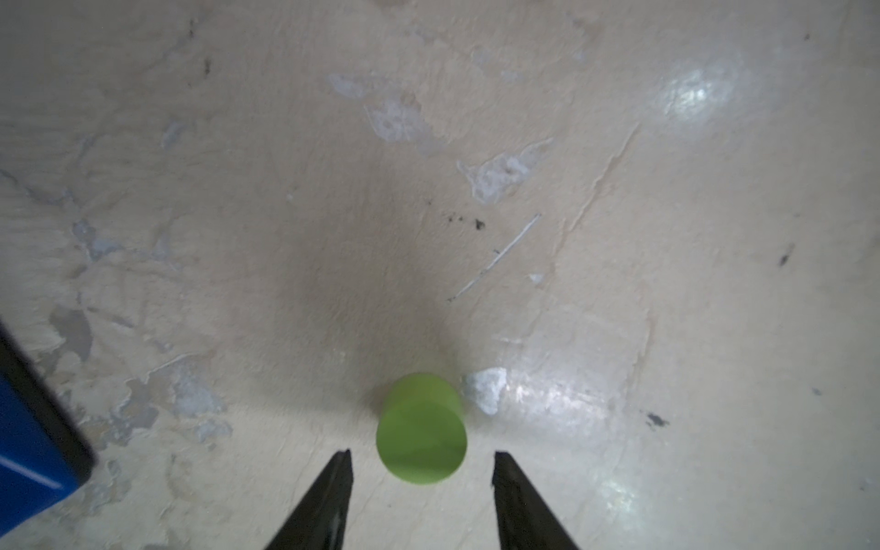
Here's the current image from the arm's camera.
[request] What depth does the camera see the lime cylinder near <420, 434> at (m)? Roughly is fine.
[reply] Somewhere near 0.10 m.
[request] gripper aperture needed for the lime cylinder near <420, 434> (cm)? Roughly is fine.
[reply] That'd be about 3 cm.
